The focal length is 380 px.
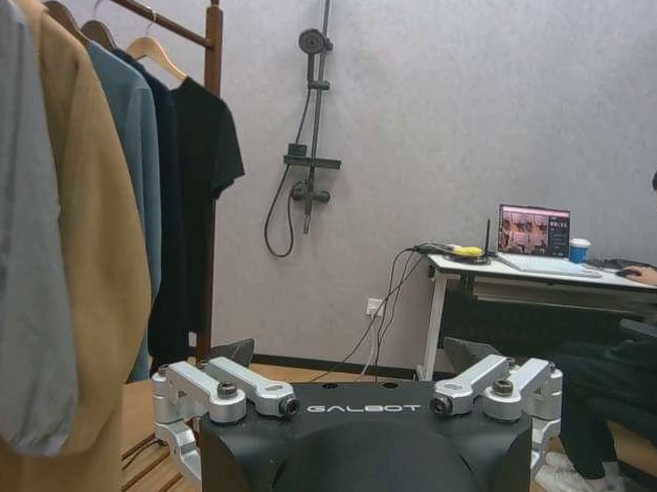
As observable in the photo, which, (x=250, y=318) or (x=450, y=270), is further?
(x=250, y=318)

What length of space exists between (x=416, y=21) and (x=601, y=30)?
2.694ft

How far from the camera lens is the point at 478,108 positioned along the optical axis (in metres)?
1.76

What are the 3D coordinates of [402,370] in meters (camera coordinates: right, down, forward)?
(0.379, 0.640, 1.968)

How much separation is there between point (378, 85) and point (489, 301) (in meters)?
1.07

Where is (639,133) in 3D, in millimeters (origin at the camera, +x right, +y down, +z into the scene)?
(1438, -523, 1767)

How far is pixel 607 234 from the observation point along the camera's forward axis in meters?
1.84

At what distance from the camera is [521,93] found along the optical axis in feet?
5.72

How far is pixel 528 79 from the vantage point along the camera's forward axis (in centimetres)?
173.5

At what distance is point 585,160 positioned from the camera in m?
1.79

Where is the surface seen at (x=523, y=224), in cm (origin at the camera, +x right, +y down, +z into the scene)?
(85.9, -9.8, 168.5)

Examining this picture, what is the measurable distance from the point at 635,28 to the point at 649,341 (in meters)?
1.48

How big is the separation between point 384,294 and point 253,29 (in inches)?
54.61

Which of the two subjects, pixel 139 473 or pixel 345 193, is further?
pixel 345 193

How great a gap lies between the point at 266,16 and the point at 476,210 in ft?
4.35

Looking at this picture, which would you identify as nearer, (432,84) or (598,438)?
(598,438)

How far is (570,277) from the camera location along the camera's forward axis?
145.7cm

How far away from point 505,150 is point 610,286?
73.1 centimetres

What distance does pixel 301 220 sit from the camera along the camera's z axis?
1.85 metres

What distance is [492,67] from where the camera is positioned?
1728 millimetres

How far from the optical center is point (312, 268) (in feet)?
6.20
